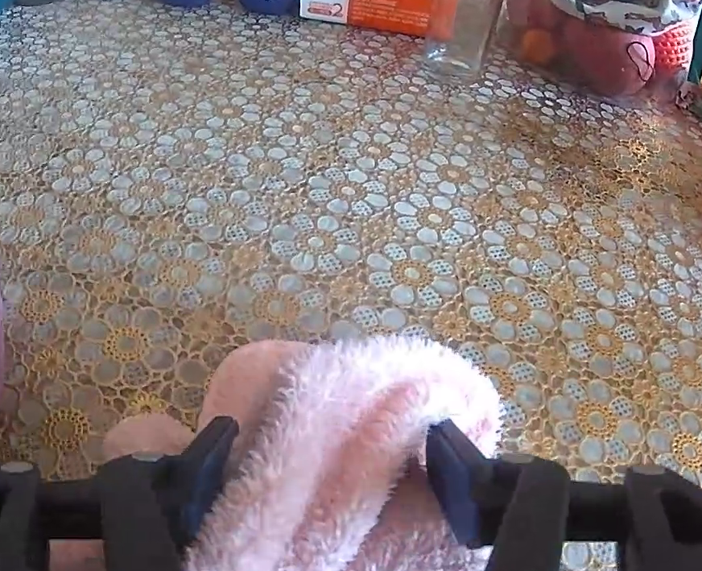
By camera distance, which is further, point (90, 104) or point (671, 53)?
point (671, 53)

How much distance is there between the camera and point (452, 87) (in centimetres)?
41.9

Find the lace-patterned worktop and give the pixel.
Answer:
(349, 196)

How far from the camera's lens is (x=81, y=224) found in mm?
279

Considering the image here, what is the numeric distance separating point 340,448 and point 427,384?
0.093 ft

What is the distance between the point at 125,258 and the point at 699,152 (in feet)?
1.390

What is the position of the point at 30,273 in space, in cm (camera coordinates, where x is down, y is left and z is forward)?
(-0.6, 14.9, 25.2)

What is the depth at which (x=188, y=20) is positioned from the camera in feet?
1.519

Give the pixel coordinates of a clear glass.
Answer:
(462,31)

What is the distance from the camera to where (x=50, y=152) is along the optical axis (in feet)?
1.040

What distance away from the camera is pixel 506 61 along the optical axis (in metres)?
0.465

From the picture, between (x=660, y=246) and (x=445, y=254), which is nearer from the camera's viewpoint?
(x=445, y=254)

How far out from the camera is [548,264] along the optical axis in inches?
11.59

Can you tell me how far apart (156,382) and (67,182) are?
5.75 inches

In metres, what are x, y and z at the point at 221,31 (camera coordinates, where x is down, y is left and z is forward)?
(-0.206, 0.104, 0.449)

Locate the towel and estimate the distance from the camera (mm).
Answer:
(349, 461), 102 mm

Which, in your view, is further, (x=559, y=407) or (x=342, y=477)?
(x=559, y=407)

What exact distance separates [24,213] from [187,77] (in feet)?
0.535

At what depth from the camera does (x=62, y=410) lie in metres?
0.208

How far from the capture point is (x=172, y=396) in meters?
0.219
